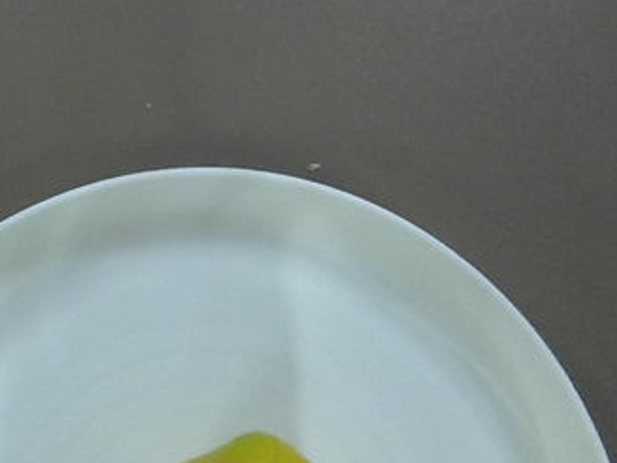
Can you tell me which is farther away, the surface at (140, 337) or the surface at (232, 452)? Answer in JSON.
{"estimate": "surface at (140, 337)"}

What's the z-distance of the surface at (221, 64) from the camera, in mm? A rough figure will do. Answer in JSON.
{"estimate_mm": 227}

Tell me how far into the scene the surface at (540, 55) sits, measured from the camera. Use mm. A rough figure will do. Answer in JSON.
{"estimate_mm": 239}

